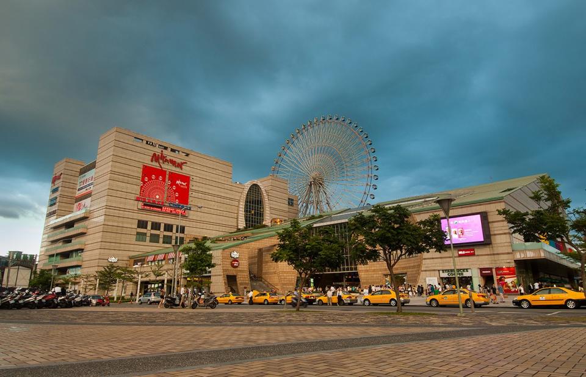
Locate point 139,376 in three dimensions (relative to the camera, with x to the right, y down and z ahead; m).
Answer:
(-2.28, 2.79, 5.31)

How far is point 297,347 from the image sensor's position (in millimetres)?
8219

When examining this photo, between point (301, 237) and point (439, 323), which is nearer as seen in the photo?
point (439, 323)

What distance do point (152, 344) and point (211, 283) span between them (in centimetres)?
5731

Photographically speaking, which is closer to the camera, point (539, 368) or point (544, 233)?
point (539, 368)

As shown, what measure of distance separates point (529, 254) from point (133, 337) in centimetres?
5208

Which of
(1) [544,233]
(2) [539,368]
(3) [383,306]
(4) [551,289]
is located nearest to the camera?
(2) [539,368]

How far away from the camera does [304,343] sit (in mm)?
8828

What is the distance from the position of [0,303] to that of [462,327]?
1397 inches

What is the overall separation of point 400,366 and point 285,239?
24.2 meters

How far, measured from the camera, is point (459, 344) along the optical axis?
8.33m

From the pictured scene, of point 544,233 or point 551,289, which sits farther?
point 551,289

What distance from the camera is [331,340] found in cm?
936

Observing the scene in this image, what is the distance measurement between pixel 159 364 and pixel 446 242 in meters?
52.1

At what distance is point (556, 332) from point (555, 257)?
166 feet

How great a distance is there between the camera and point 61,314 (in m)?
23.7

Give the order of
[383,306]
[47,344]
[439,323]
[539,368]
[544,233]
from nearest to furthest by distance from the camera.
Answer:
[539,368] < [47,344] < [439,323] < [544,233] < [383,306]

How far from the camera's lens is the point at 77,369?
598cm

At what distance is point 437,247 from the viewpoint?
23562 millimetres

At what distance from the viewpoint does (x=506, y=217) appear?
69.5 ft

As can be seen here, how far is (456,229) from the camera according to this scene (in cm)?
5334

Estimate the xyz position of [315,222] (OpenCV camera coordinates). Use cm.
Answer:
(469, 700, 7331)

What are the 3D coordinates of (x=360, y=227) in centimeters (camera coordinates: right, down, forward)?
(460, 267, 2442)
